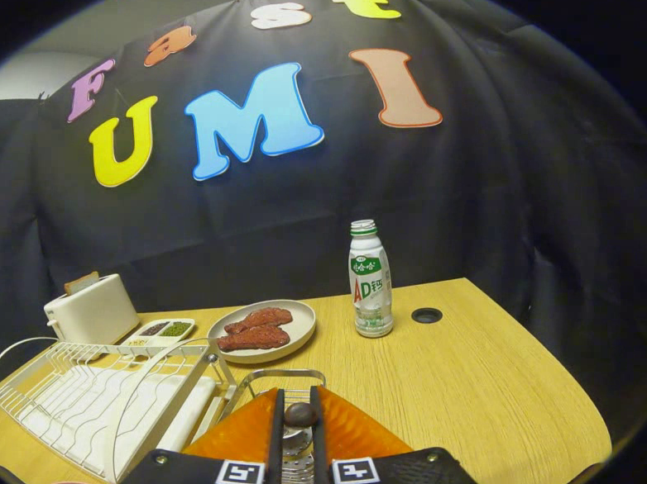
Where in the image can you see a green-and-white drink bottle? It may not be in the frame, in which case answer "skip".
(371, 281)

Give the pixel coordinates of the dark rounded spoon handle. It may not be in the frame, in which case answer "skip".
(300, 415)

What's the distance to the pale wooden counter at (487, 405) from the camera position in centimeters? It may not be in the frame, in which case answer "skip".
20.4 cm

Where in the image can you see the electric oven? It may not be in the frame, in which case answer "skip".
skip

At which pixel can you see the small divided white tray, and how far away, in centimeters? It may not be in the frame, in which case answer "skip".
(161, 330), 53.8 cm

